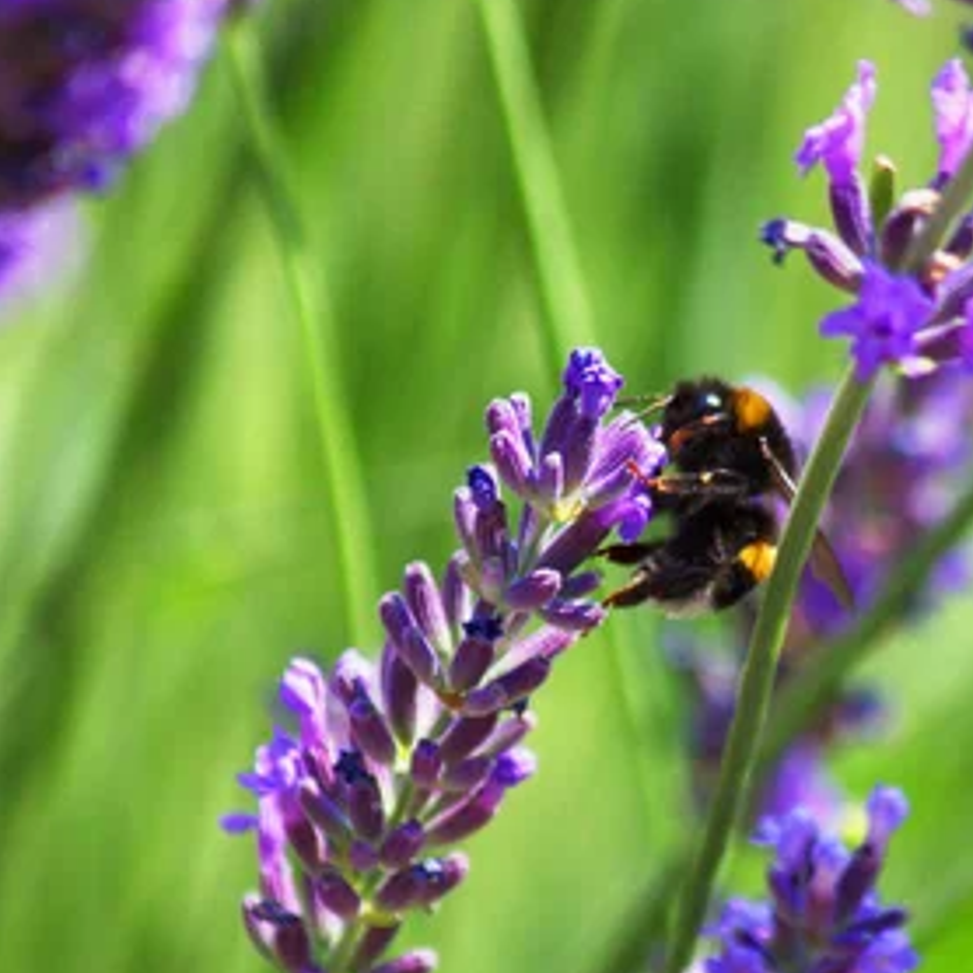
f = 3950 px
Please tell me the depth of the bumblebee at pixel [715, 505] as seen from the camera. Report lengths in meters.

The depth is 0.267 m.

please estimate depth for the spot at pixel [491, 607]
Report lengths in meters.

It's roughly 0.209 m from the lens.

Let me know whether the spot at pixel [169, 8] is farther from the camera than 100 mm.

Yes

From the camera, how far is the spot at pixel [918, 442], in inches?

I'd say 12.1 in.

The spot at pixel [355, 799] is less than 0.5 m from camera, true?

Yes

